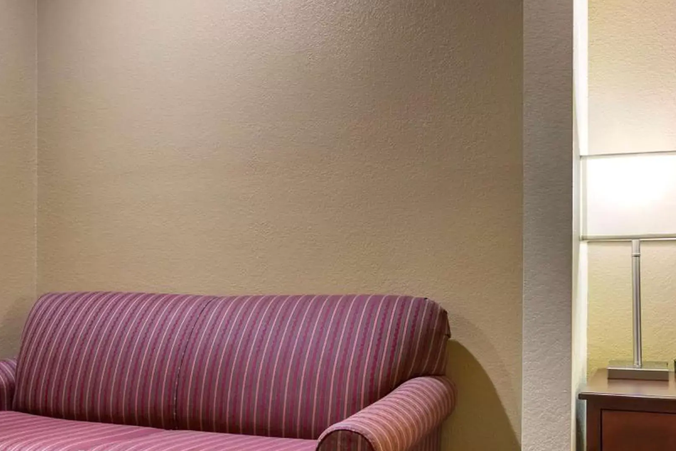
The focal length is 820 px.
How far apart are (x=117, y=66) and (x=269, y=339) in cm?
140

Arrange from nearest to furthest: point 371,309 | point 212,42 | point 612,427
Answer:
point 612,427 < point 371,309 < point 212,42

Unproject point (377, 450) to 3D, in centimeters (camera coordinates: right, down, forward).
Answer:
(9, 52, 186)

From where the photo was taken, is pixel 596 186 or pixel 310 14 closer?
pixel 596 186

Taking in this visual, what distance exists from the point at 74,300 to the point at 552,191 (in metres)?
1.85

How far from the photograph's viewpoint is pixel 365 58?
9.92 ft

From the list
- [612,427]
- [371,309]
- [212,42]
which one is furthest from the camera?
[212,42]

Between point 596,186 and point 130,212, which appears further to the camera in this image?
point 130,212

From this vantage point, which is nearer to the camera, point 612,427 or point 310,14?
point 612,427

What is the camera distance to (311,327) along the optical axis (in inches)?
106

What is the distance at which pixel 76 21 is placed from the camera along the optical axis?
3.46 metres

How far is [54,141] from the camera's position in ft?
11.3

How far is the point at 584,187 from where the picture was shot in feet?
8.38

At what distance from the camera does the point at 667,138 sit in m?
2.83

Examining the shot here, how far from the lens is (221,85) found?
10.5 ft

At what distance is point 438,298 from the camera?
9.47ft

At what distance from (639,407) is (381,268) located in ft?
3.47

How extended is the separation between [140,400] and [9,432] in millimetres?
455

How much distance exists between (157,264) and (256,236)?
1.47 feet

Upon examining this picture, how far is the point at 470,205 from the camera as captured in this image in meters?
2.87

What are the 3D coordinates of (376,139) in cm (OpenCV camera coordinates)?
(14, -31, 299)

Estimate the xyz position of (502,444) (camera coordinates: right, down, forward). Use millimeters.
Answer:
(574, 766, 2827)

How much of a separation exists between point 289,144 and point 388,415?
1.34 m
